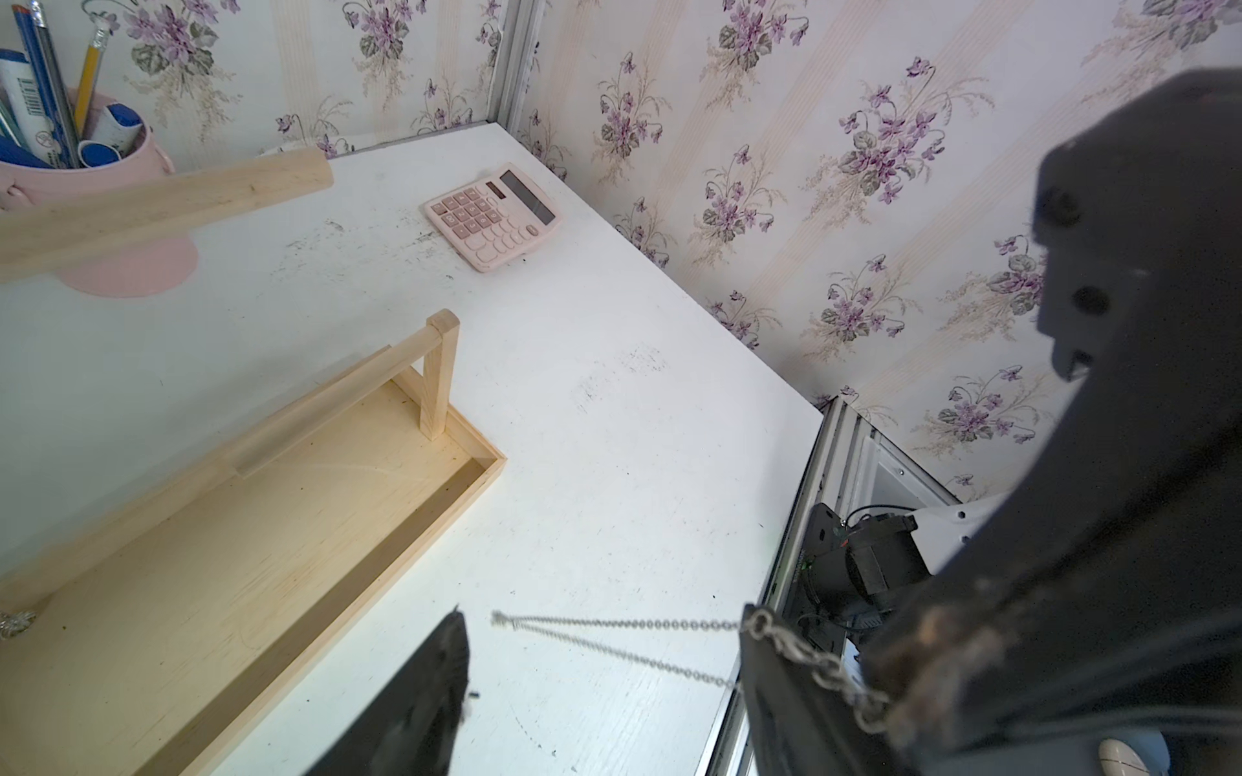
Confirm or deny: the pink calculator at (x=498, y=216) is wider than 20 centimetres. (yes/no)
No.
